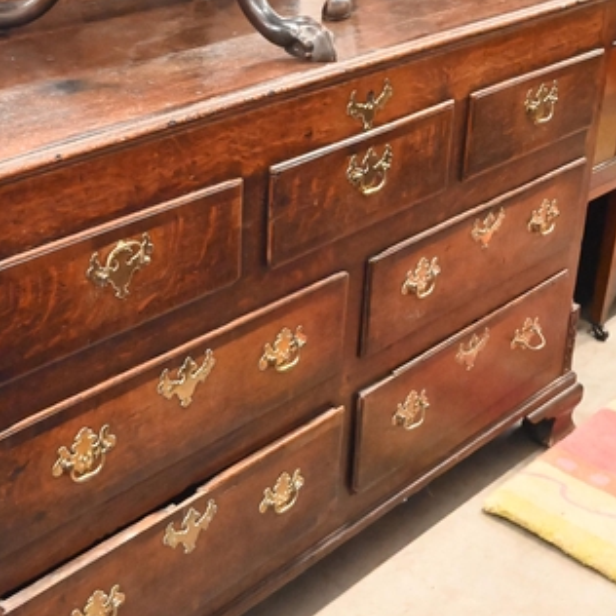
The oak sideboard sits two hundred forty-four centimetres from the camera.
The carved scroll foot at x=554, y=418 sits three hundred forty-two centimetres from the camera.
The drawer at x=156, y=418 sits two hundred forty-five centimetres from the camera.
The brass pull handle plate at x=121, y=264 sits two hundred thirty centimetres from the camera.
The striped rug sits three hundred twenty-eight centimetres from the camera.
